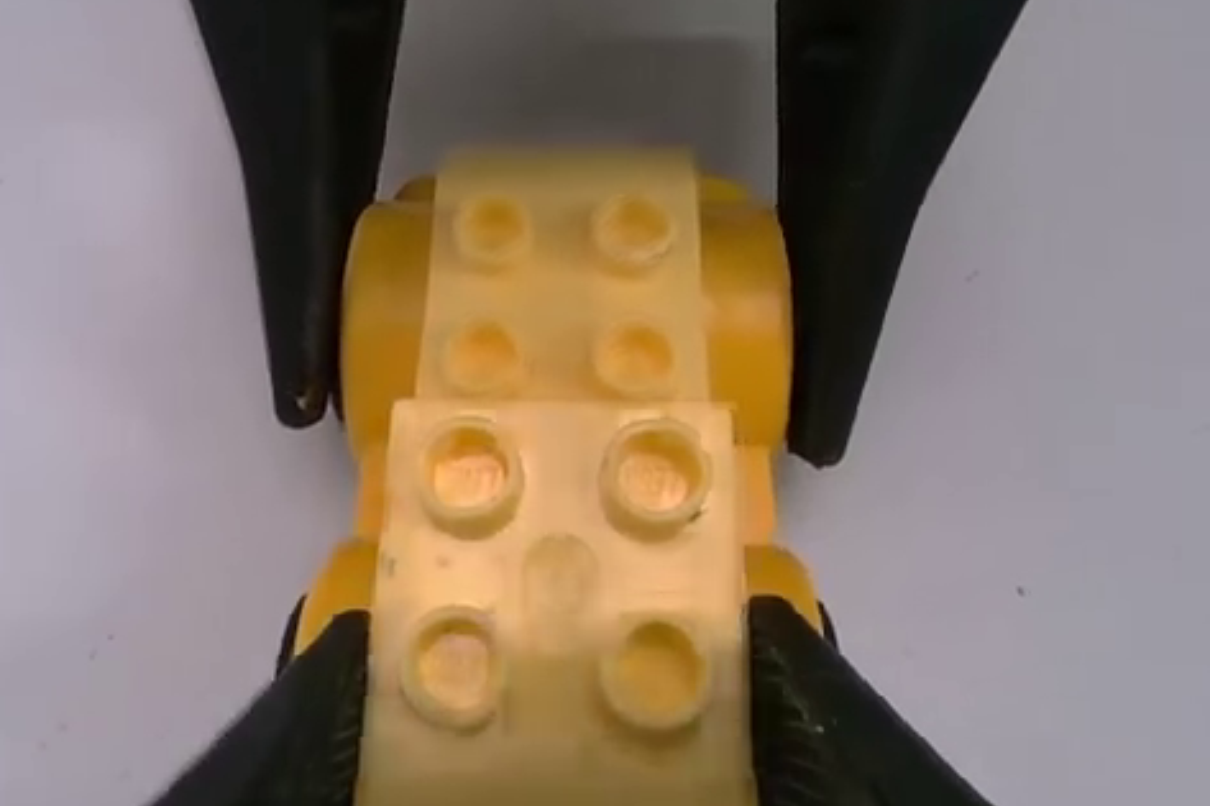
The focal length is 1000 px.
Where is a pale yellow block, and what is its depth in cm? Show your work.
Location: (556, 681)
Endpoints: (372, 649), (743, 649)
Size in pixels = 743 - 372 = 371 px
Physical size ≈ 3.1 cm
Depth = focal length × physical size / size in pixels = 1000 × 3.1 / 371 = 8.4 cm
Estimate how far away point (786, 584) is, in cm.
10.1
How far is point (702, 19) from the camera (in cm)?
18.4
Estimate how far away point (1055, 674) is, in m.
0.130
